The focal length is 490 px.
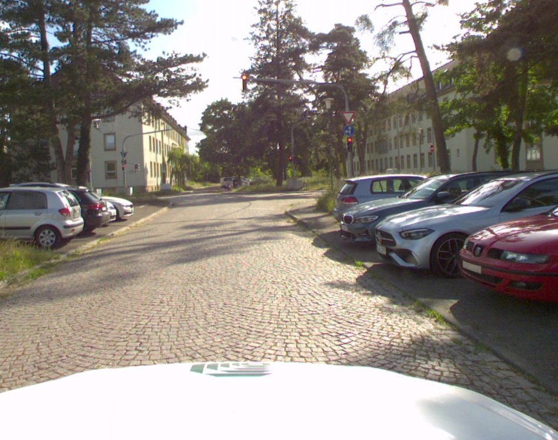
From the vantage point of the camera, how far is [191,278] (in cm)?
748

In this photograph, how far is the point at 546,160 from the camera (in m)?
64.0

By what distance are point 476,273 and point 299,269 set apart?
2.85 m

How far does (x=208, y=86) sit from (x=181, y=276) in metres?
25.9

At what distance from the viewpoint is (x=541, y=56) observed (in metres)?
12.6

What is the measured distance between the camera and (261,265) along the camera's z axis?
8526 mm

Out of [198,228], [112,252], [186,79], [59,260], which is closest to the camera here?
[59,260]

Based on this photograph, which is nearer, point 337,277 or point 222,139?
point 337,277

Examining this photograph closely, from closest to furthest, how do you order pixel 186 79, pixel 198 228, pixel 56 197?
pixel 56 197 → pixel 198 228 → pixel 186 79

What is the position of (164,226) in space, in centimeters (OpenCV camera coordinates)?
(-397, 20, 1633)

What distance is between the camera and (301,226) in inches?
610

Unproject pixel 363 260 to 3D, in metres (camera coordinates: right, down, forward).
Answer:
(1.44, 0.70, 9.08)

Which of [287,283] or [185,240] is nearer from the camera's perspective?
[287,283]

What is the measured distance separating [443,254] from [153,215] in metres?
17.1

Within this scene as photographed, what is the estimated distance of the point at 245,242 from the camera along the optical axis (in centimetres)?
1153

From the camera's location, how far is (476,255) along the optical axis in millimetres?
6054

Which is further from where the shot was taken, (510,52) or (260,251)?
(510,52)

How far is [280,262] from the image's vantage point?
8.89 m

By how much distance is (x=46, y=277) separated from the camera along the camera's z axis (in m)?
8.23

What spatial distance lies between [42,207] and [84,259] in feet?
8.32

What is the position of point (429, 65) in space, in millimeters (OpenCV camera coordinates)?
(9023, -9422, 30744)

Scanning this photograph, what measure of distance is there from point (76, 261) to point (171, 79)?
22.3 m

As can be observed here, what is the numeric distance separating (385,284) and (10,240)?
23.6 feet
